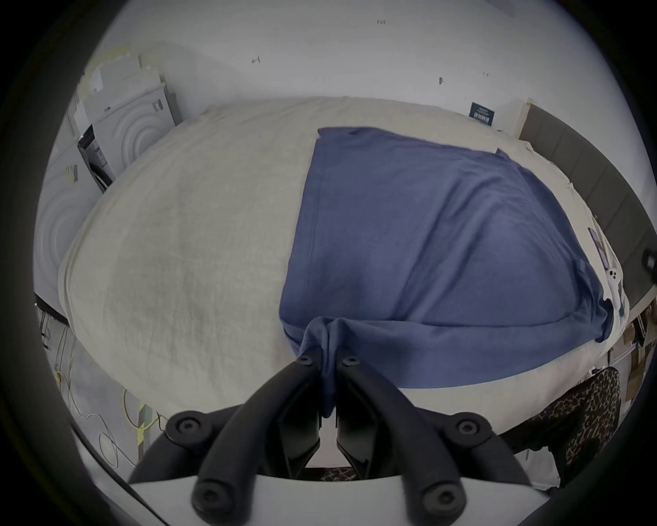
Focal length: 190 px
From this vantage point, how far off is point <336, 100> (mm)? Roughly is fine.
602 millimetres

How far is it from point <331, 231> over to point <182, 365> (mm)? Roughly is fine.
187 millimetres

Range to point <182, 365> (mm)? Roughly is fine.
118 millimetres

Need the farther of point <470, 401> and point <331, 231> from the camera.
point <331, 231>

